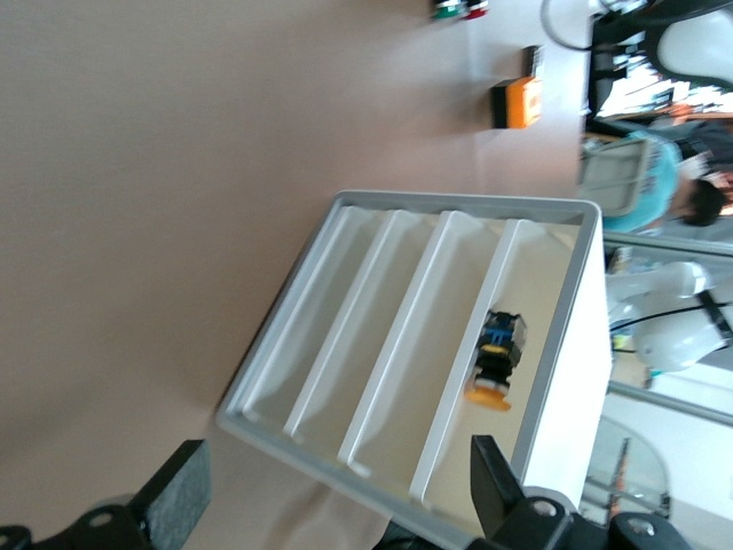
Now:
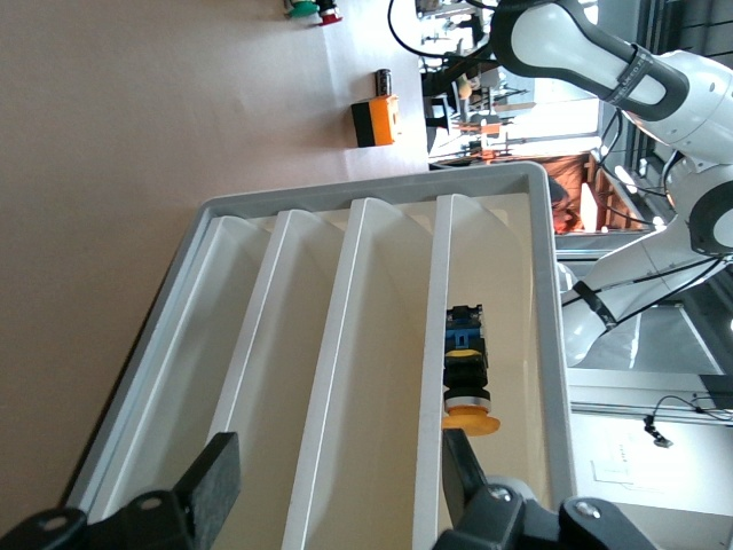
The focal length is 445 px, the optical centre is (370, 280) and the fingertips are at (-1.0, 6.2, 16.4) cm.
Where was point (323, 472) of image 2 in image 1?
[377, 409]
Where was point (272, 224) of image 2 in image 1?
[383, 217]
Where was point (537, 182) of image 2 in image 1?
[588, 223]
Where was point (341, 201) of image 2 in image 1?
[435, 209]
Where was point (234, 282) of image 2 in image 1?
[352, 255]
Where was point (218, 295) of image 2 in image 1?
[338, 265]
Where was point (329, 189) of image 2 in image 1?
[426, 199]
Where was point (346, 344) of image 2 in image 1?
[414, 322]
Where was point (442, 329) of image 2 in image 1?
[478, 329]
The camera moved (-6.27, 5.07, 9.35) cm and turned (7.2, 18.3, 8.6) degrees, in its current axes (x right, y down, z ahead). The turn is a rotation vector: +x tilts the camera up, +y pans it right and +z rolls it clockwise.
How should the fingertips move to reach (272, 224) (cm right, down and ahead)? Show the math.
Match in image 1: (383, 217)
Lens distortion: small
With the camera's turn undone = (383, 217) rotated by (-7.2, -18.3, -8.6) degrees = (232, 282)
Shift in y = 282 − 224 = 58 px
Pixels from centre = 282 − 280 = 2 px
Depth = (focal length × move down − pixels from centre × move ahead) ÷ shift = (445 × 5.07 − 2 × 9.35) ÷ 58 = (2256.15 − 18.7) ÷ 58 = 2237.45 ÷ 58 = 38.6 cm
Right of the camera = (x − centre x) × depth ÷ focal length = (272 − 370) × 38.6 ÷ 445 = -8.5 cm
Down from the camera = (y − centre y) × depth ÷ focal length = (224 − 280) × 38.6 ÷ 445 = -4.9 cm
From the fingertips = (right, down, depth) − fingertips = (-8.5, -4.9, 38.6) − (-1.0, 6.2, 16.4) = (-7.5, -11.1, 22.2) cm
If I closed now, would that point be between the fingertips? no
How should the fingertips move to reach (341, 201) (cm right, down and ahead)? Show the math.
Match in image 1: (435, 209)
Lens distortion: small
With the camera's turn undone = (435, 209) rotated by (-7.2, -18.3, -8.6) degrees = (285, 267)
Shift in y = 267 − 201 = 66 px
Pixels from centre = 267 − 280 = -13 px
Depth = (focal length × move down − pixels from centre × move ahead) ÷ shift = (445 × 5.07 − (-13) × 9.35) ÷ 66 = (2256.15 − (-121.55)) ÷ 66 = 2377.7 ÷ 66 = 36.0 cm
Right of the camera = (x − centre x) × depth ÷ focal length = (341 − 370) × 36.0 ÷ 445 = -2.3 cm
Down from the camera = (y − centre y) × depth ÷ focal length = (201 − 280) × 36.0 ÷ 445 = -6.4 cm
From the fingertips = (right, down, depth) − fingertips = (-2.3, -6.4, 36.0) − (-1.0, 6.2, 16.4) = (-1.3, -12.6, 19.6) cm
If I closed now, would that point be between the fingertips? no
